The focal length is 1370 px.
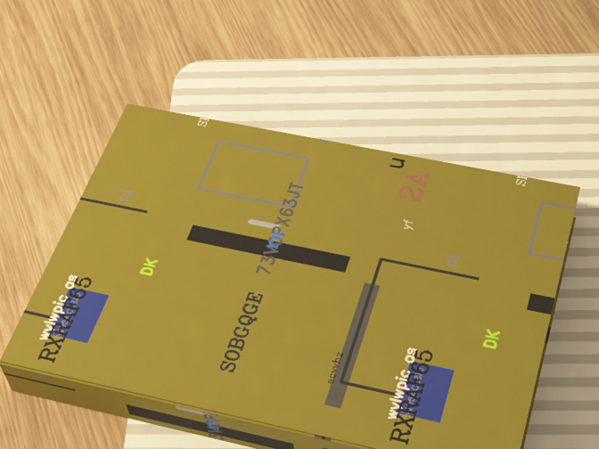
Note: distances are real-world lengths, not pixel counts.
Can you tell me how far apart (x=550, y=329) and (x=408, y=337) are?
0.234 ft

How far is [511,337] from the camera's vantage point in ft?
1.949

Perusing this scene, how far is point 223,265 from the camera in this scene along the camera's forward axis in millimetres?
629

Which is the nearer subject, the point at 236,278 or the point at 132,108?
the point at 236,278

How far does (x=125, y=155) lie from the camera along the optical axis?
0.673m

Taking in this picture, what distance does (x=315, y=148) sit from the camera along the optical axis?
66.7 centimetres

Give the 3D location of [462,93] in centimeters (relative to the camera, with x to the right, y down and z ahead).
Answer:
(8.5, -6.8, 71.4)

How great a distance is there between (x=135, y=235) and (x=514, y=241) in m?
0.177

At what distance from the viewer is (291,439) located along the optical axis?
581 millimetres

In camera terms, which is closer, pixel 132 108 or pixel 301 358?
pixel 301 358

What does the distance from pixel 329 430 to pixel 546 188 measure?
16.2 cm

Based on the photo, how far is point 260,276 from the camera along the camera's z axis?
0.624 meters

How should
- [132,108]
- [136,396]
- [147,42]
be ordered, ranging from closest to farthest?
[136,396] → [132,108] → [147,42]

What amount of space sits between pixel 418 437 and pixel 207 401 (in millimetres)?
92

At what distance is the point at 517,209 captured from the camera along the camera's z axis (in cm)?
63.5

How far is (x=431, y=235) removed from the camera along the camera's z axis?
0.630m

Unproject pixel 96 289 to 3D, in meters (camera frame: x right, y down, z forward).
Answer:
(-0.093, 0.030, 0.626)
